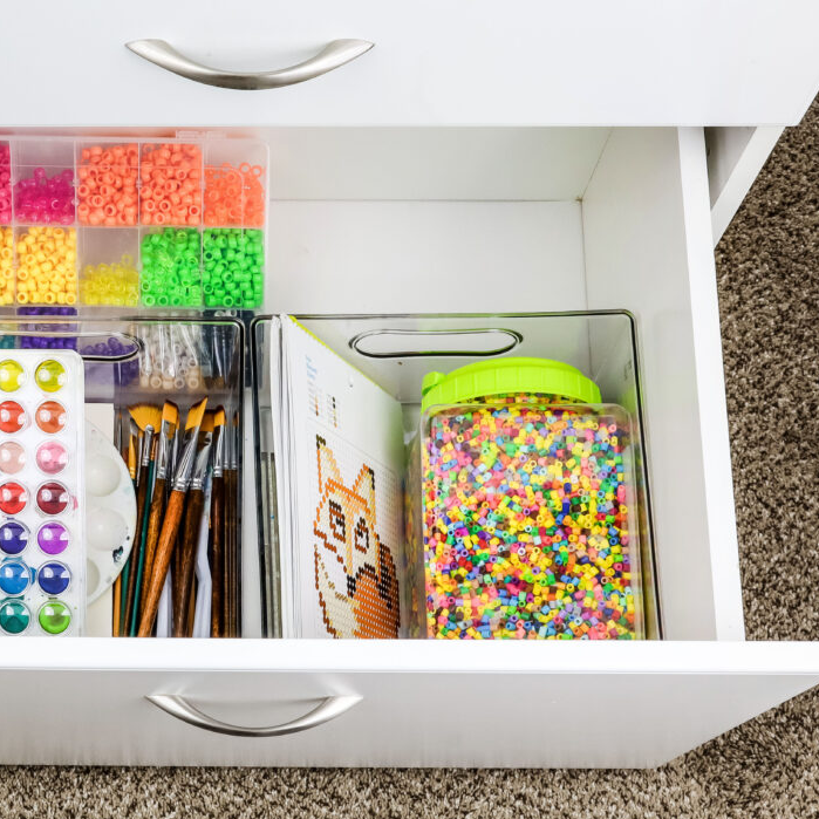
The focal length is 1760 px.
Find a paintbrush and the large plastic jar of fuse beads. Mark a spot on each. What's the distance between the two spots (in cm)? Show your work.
Paintbrush: at (171, 518), depth: about 112.6 cm
Large plastic jar of fuse beads: at (526, 506), depth: about 106.2 cm
Difference in the image plane: about 21.7 cm
Depth difference = 112.6 - 106.2 = 6.4 cm
Straight-line distance = sqrt(difference in the image plane^2 + depth difference^2) = sqrt(21.7^2 + 6.4^2) = 22.6 cm
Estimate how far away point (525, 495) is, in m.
1.06
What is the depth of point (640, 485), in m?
1.07
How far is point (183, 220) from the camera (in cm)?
113.0
